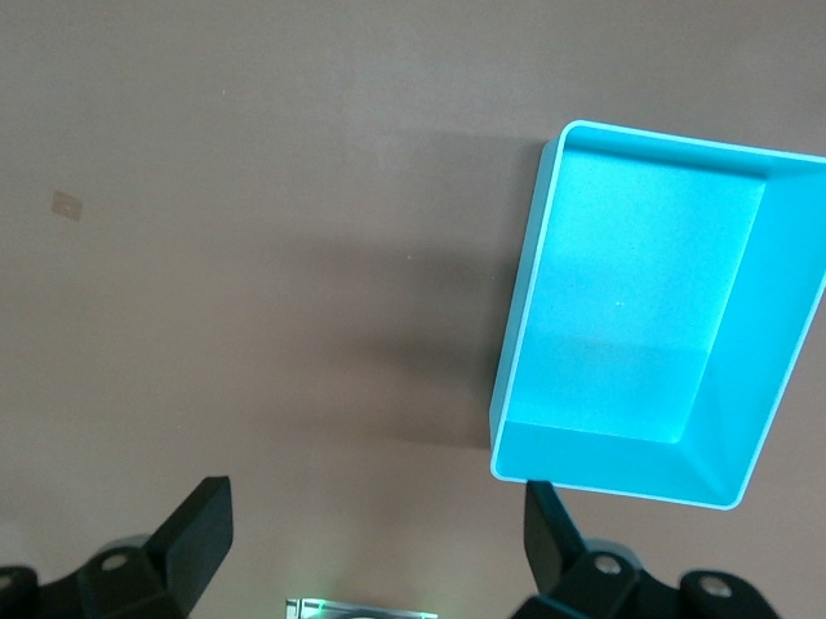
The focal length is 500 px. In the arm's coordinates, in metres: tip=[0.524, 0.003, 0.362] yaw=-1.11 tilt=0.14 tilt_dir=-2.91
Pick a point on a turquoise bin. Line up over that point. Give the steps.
Turquoise bin: at (673, 265)
Where the gripper would land: (413, 279)
Error right in the image ≈ 0.263 m
Error up in the image ≈ 0.016 m
Image right, in the arm's axes = (cos(yaw), sin(yaw)) = (cos(-1.11), sin(-1.11)) = (0.445, -0.896)
Image up, in the arm's axes = (-sin(yaw), cos(yaw)) = (0.896, 0.445)
Move = error right × image right + error up × image up = 0.263 × (0.445, -0.896) + 0.016 × (0.896, 0.445) = (0.131, -0.229) m
Goal = tip + move = (0.524, 0.003) + (0.131, -0.229) = (0.655, -0.226) m
Length of the move = √(0.131² + (-0.229)²) = 0.264 m
Already lined up (within 0.02 m)? 0.264 ≥ 0.02, so no
